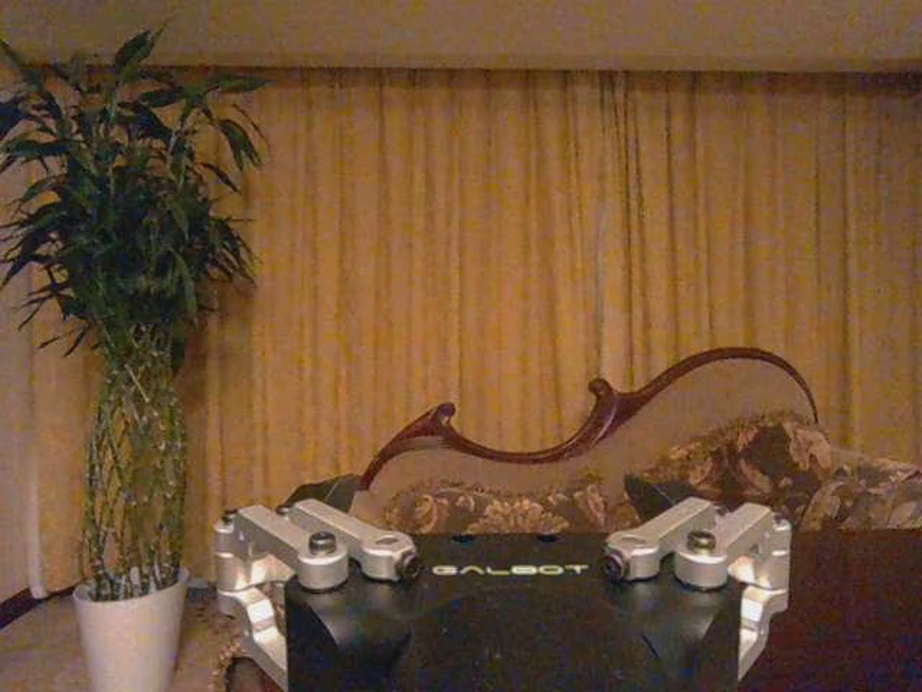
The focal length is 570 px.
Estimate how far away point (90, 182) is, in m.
1.656
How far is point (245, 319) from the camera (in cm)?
249.1
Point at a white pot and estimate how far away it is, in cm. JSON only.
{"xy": [130, 635], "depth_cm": 173.4}
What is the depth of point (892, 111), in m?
2.651
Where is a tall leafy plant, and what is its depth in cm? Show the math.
Position in the image: (120, 227)
Edge pixels: (131, 39), (131, 596)
Size in pixels = 596 − 39 = 557 px
Real size ≈ 173.1 cm
Depth = focal length × real size / size in pixels = 570 × 173.1 / 557 = 177.1 cm
